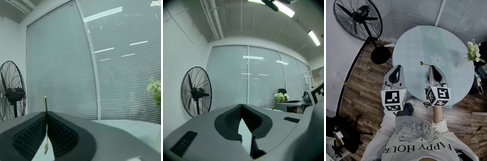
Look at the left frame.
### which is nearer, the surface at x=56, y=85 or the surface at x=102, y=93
The surface at x=102, y=93.

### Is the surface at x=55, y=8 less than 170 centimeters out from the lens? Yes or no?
Yes.

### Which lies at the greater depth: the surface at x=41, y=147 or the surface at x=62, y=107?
The surface at x=62, y=107.

